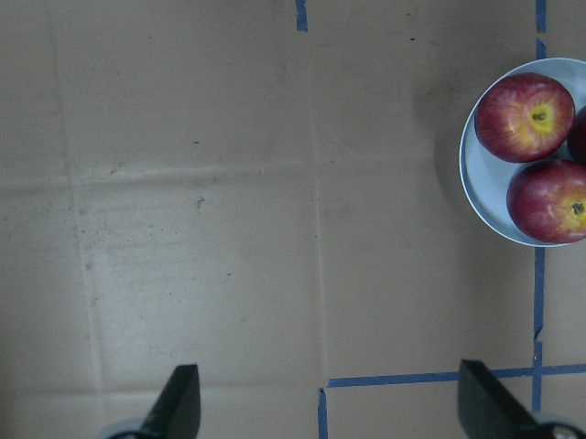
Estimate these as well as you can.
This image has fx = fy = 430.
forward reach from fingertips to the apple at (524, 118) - 21.2 cm
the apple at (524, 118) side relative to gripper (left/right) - right
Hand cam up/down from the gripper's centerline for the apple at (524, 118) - up
